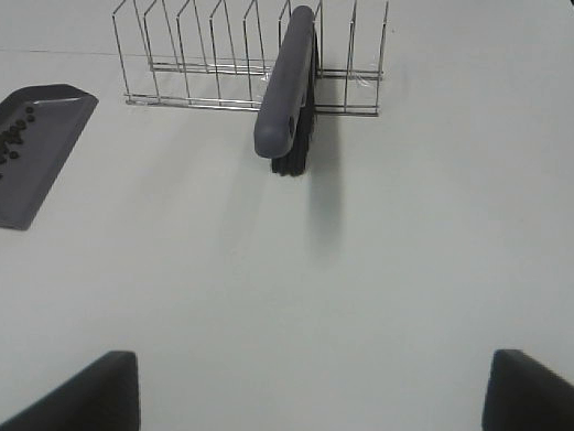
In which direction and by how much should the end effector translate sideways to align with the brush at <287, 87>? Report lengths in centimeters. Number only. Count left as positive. 1.3
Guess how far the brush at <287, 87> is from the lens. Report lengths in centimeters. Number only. 45.2
